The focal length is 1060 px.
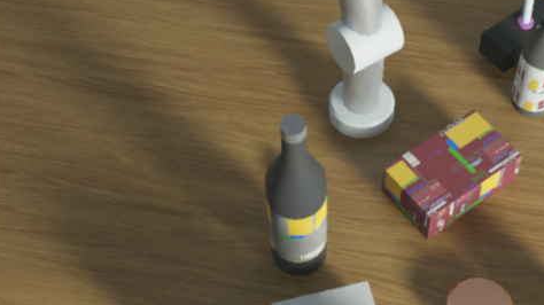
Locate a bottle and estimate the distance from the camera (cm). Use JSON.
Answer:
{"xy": [296, 203], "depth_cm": 129.0}

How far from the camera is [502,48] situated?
1591mm

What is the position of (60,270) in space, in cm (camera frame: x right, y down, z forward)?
(-29.1, 16.2, 146.7)

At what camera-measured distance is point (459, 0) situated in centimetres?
171.1

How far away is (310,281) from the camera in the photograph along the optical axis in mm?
1440

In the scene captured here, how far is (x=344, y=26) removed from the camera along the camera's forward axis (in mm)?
1412

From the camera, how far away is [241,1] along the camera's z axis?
5.675 feet

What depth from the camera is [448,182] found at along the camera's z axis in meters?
1.446

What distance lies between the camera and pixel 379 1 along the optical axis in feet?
4.545

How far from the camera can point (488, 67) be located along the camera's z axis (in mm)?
1632
